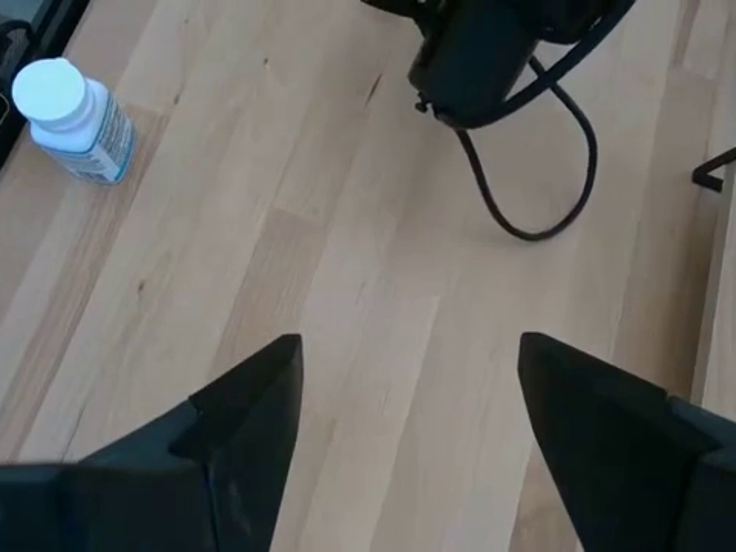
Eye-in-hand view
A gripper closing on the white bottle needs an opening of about five centimetres.
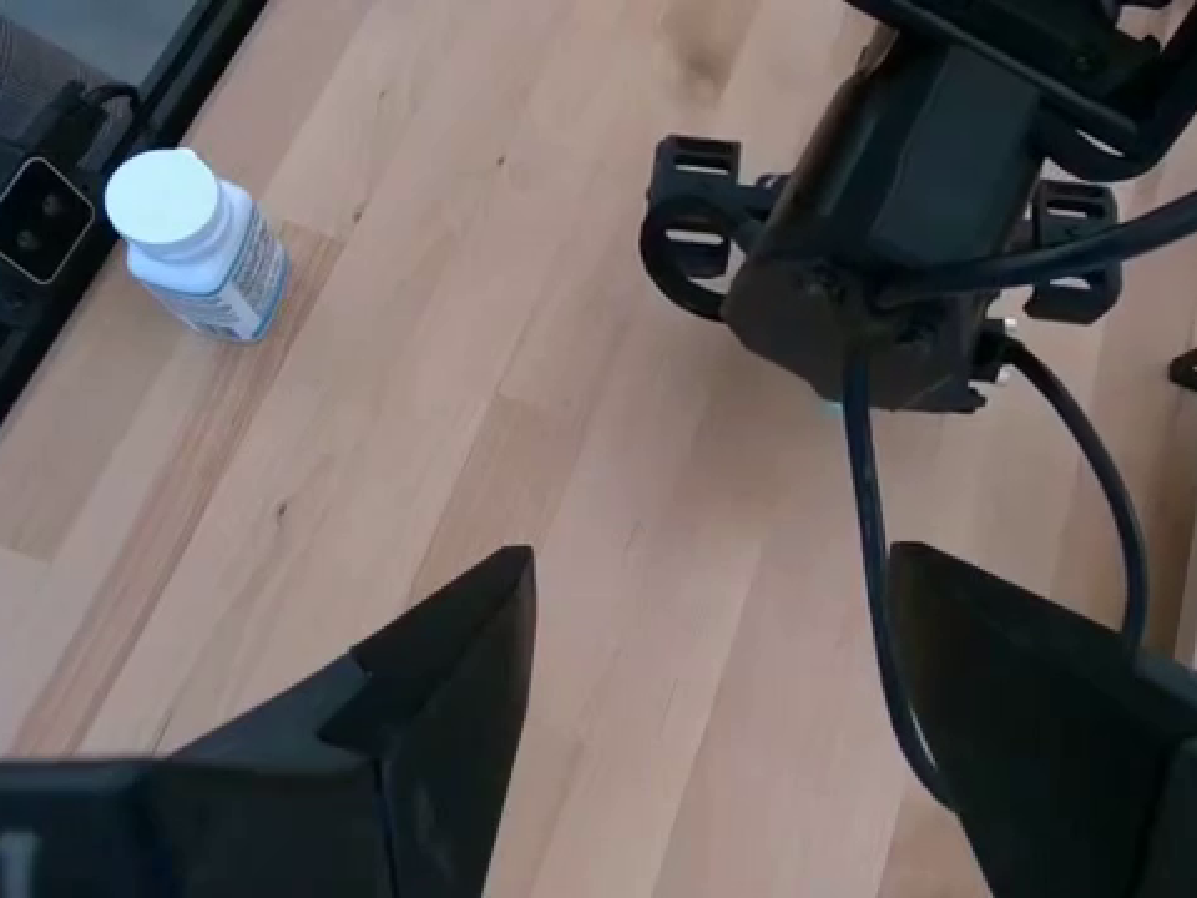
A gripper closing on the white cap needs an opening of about four centimetres.
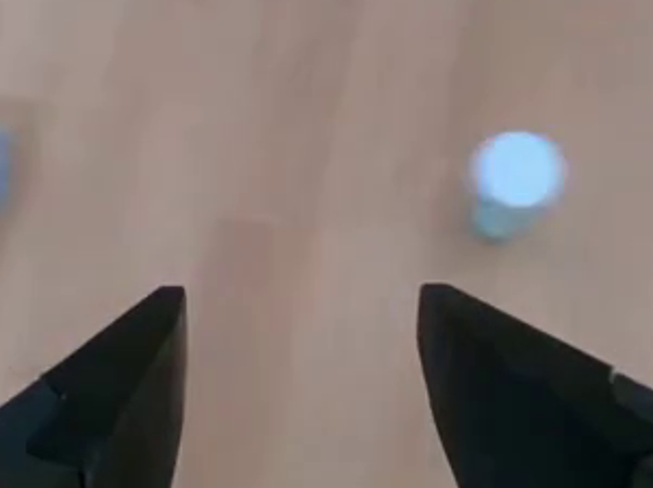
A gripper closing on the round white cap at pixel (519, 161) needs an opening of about three centimetres.
